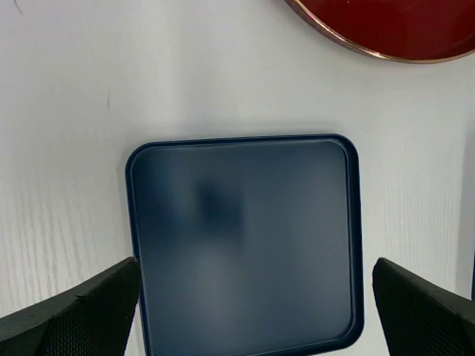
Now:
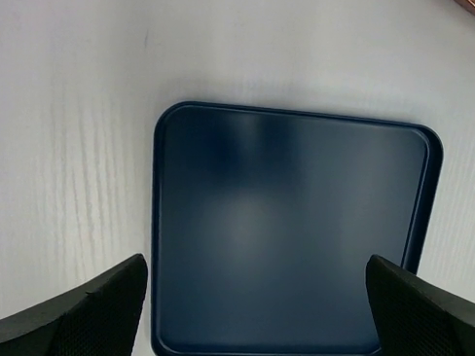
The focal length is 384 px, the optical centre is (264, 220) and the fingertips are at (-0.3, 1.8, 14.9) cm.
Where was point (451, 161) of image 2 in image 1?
[365, 159]
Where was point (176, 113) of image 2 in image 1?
[141, 155]
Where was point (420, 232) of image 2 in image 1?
[357, 220]
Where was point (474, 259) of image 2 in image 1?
[406, 236]
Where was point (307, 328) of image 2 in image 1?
[283, 323]
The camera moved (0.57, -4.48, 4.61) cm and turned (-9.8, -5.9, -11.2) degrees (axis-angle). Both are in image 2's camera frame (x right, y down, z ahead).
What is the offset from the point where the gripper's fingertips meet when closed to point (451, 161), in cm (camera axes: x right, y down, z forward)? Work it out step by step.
In image 1: (365, 159)
Lens distortion: small
With the camera's turn undone = (365, 159) rotated by (9.8, 5.9, 11.2) degrees = (431, 113)
Disparity in y = 113 - 161 = -48 px
Pixels from centre = 113 - 220 = -107 px
Depth = (focal length * move down - pixels from centre * move ahead) / disparity = (384 * (-4.48) - (-107) * 4.61) / (-48) = (-1720.32 - (-493.27)) / (-48) = -1227.05 / (-48) = 25.6 cm
Right of the camera = (x - centre x) * depth / focal length = (451 - 264) * 25.6 / 384 = 12.5 cm
Down from the camera = (y - centre y) * depth / focal length = (161 - 220) * 25.6 / 384 = -3.9 cm
Offset = (right, down, depth) - fingertips = (12.5, -3.9, 25.6) - (-0.3, 1.8, 14.9) = (12.8, -5.7, 10.7) cm
If I closed now, would that point be between the fingertips? no
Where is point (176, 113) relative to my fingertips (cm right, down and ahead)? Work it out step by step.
In image 1: (141, 155)
Lens distortion: small
With the camera's turn undone = (141, 155) rotated by (9.8, 5.9, 11.2) degrees = (200, 68)
Disparity in y = 68 - 113 = -45 px
Pixels from centre = 68 - 220 = -152 px
Depth = (focal length * move down - pixels from centre * move ahead) / disparity = (384 * (-4.48) - (-152) * 4.61) / (-45) = (-1720.32 - (-700.72)) / (-45) = -1019.6 / (-45) = 22.7 cm
Right of the camera = (x - centre x) * depth / focal length = (176 - 264) * 22.7 / 384 = -5.2 cm
Down from the camera = (y - centre y) * depth / focal length = (113 - 220) * 22.7 / 384 = -6.3 cm
Offset = (right, down, depth) - fingertips = (-5.2, -6.3, 22.7) - (-0.3, 1.8, 14.9) = (-4.9, -8.1, 7.8) cm
If I closed now, would that point be between the fingertips? no
